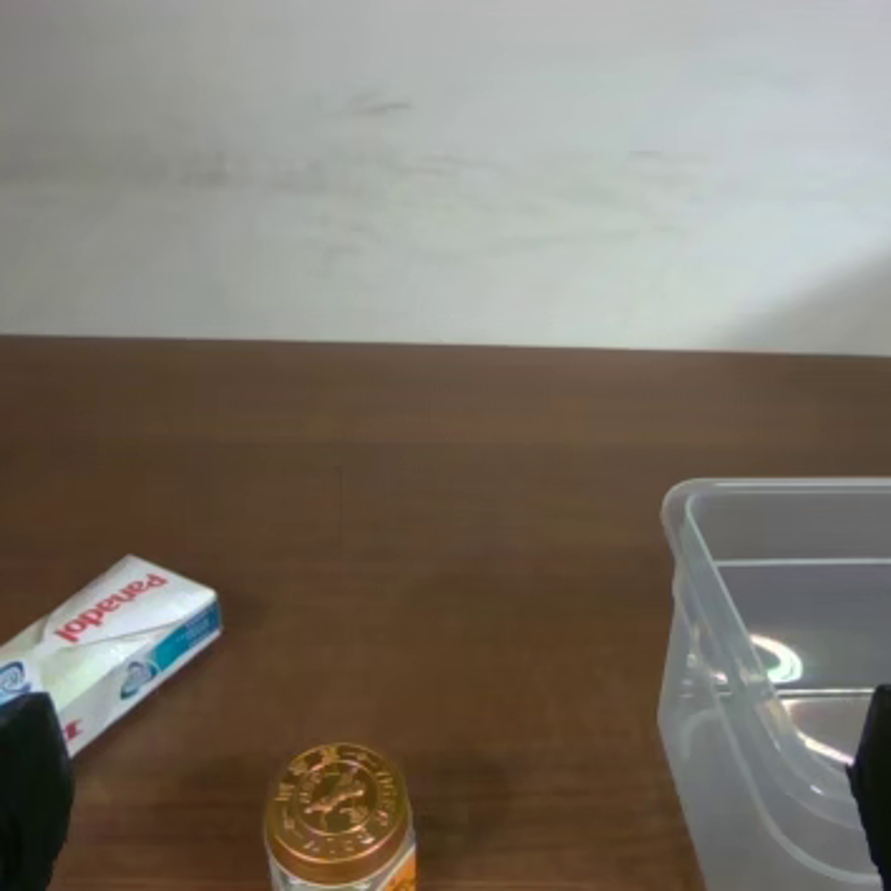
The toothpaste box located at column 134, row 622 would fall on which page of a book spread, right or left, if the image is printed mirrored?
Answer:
Right
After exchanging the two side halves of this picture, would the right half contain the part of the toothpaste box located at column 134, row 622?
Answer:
Yes
